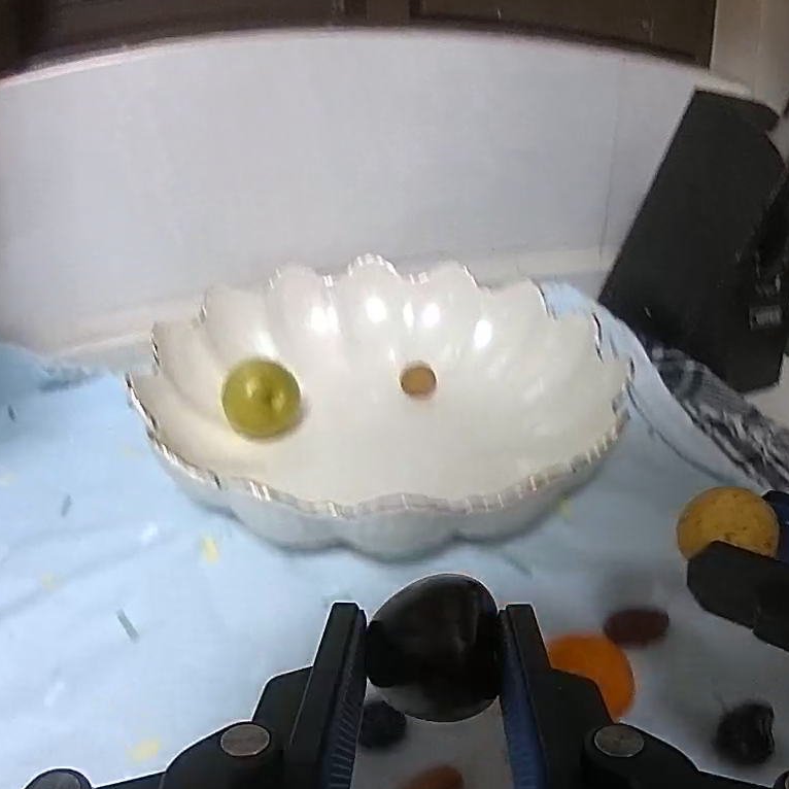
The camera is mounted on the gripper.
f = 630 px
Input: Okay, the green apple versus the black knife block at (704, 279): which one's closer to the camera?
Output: the green apple
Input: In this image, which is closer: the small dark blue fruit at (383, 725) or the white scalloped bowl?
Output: the small dark blue fruit
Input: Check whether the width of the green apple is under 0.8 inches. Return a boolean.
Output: false
